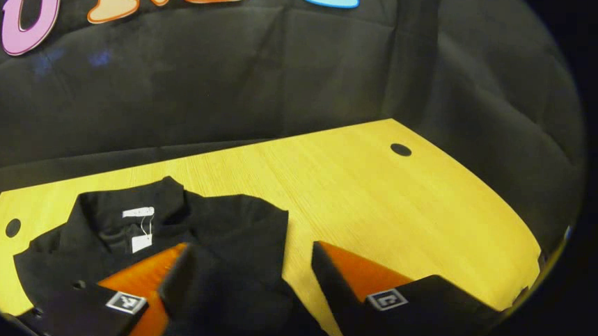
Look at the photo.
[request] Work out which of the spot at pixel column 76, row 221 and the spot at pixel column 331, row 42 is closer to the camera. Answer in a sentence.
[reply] Between the spot at pixel column 331, row 42 and the spot at pixel column 76, row 221, the nearer to the camera turns out to be the spot at pixel column 76, row 221.
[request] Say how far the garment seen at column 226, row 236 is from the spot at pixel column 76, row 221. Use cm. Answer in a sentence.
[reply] Going straight from the garment seen at column 226, row 236 to the spot at pixel column 76, row 221 covers 21.7 cm.
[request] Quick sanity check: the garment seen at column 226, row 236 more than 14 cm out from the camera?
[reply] Yes
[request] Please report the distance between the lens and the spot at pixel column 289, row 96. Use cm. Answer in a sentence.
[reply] The spot at pixel column 289, row 96 appears at a camera distance of 47.3 cm.
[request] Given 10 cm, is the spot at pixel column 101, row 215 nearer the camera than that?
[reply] No
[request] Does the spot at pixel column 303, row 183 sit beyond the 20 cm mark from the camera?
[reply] Yes
